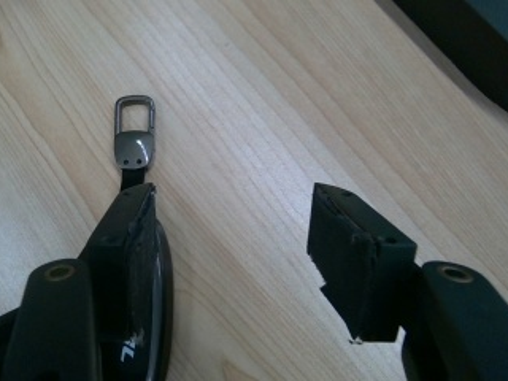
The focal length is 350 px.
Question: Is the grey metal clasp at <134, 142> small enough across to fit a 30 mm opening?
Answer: yes

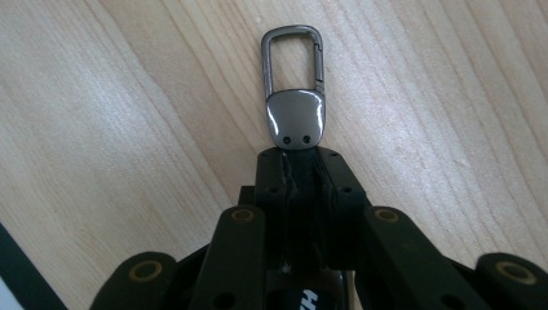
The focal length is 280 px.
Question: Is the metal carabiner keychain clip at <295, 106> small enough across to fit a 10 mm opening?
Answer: no

